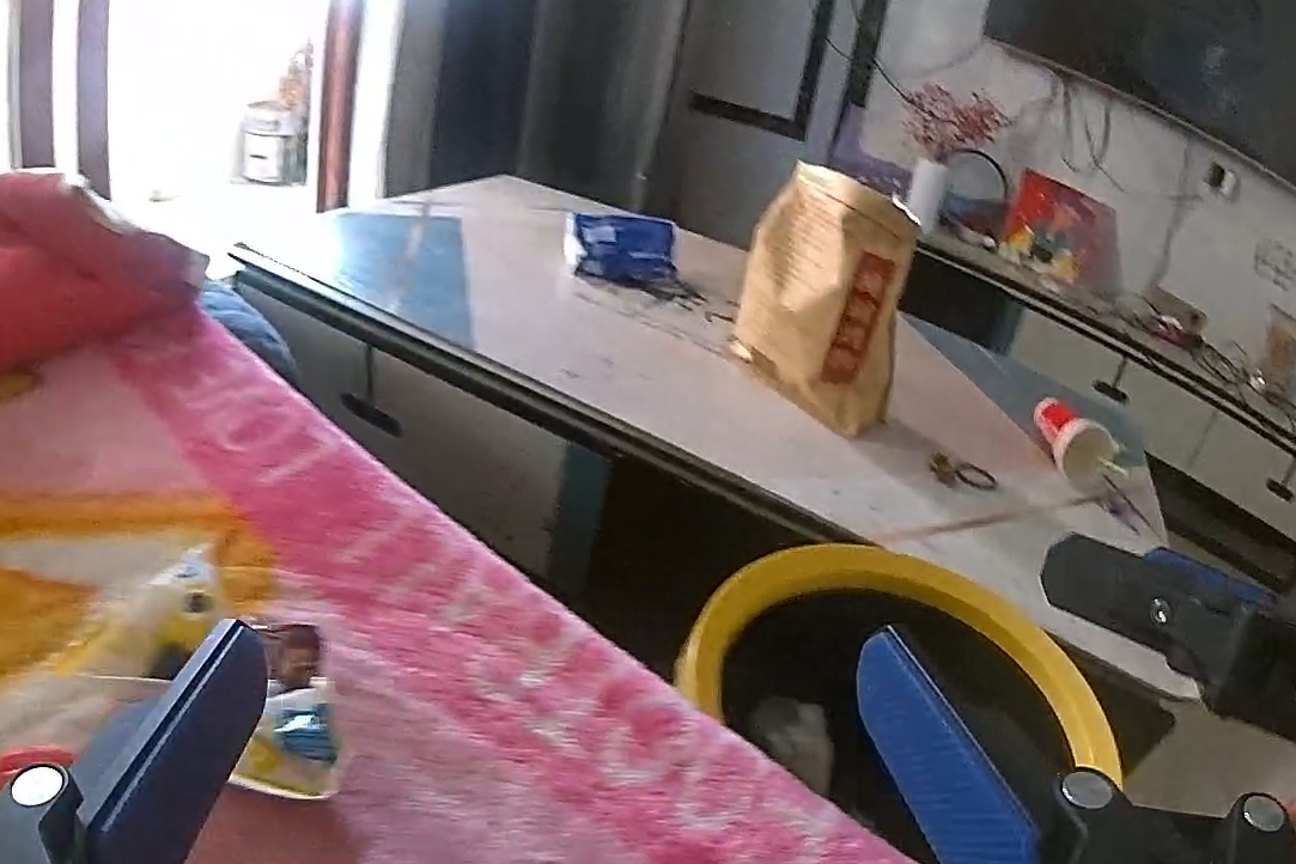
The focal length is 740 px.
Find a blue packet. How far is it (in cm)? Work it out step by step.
Position in the image: (622, 243)
Edges: (565, 246), (672, 249)
Size in the image = √((672 - 565)² + (249 - 246)²) = 107 px
Actual size ≈ 15.8 cm
Distance = focal length · actual size / size in the image = 740 · 15.8 / 107 = 109.3 cm
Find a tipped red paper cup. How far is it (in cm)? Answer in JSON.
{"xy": [1075, 439], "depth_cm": 73.3}
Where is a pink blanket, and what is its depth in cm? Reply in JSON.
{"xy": [571, 723], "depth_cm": 25.1}
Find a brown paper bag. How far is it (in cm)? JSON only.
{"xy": [833, 316], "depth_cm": 71.1}
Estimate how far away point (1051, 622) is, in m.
0.534
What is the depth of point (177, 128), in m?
2.364
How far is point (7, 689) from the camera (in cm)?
20.3
